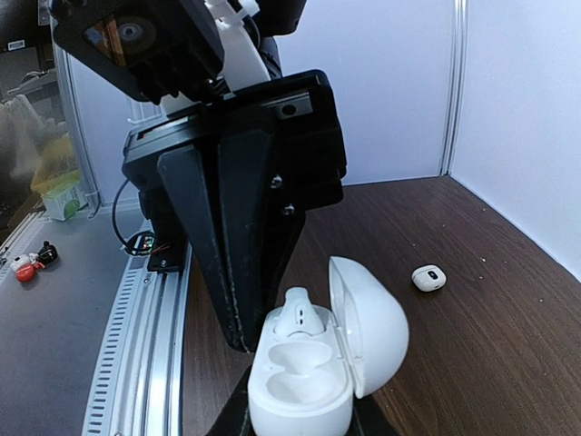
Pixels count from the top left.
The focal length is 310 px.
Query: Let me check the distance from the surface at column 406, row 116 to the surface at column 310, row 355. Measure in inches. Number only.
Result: 32.4
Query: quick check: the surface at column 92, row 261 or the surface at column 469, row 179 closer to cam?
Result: surface at column 92, row 261
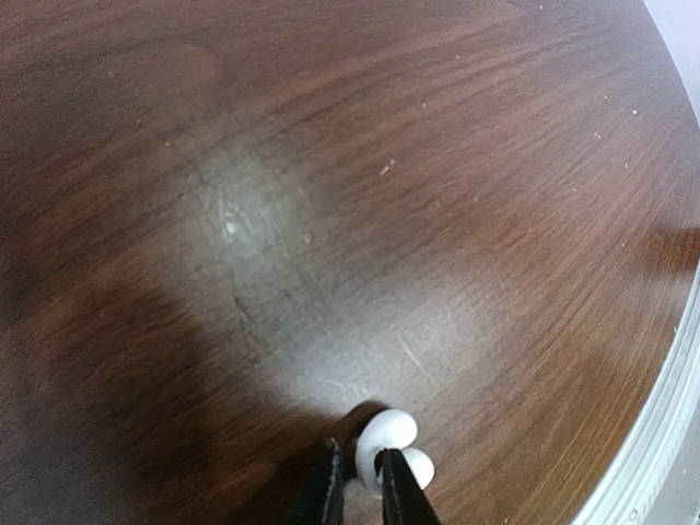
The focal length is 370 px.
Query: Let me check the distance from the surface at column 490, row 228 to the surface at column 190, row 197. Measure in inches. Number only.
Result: 4.0
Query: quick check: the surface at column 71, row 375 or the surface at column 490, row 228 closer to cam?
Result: surface at column 71, row 375
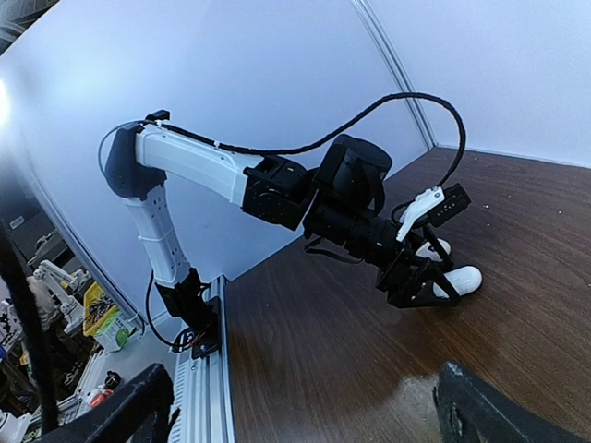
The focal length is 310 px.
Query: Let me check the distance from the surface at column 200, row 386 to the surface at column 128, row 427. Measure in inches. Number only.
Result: 19.0
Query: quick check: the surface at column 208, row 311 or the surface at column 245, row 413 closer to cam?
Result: surface at column 245, row 413
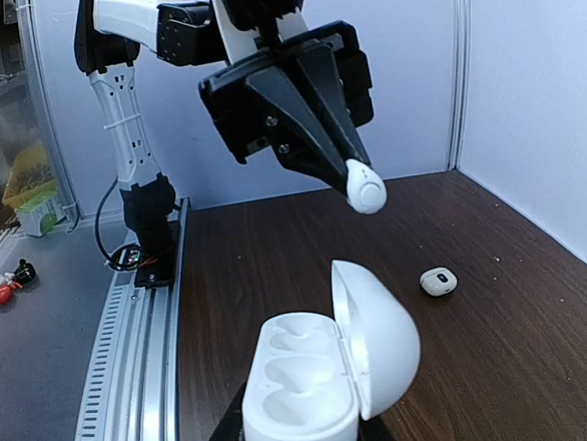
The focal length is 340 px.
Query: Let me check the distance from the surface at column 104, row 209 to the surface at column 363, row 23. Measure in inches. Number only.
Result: 29.5
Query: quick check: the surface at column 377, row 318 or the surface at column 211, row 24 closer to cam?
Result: surface at column 377, row 318
